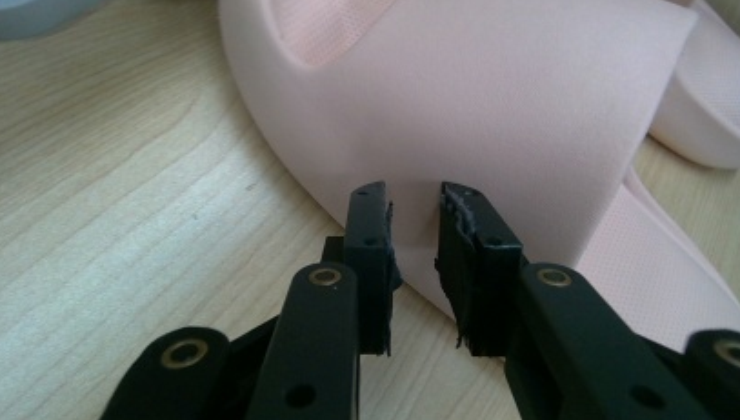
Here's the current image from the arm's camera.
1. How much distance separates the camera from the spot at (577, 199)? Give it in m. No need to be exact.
0.09m
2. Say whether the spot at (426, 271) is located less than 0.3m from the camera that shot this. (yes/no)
Yes
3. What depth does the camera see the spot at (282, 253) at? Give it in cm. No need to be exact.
13cm
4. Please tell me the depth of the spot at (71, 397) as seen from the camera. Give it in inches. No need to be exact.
4in
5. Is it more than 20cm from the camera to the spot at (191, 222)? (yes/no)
No
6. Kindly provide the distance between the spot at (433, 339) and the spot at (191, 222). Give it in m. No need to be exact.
0.09m
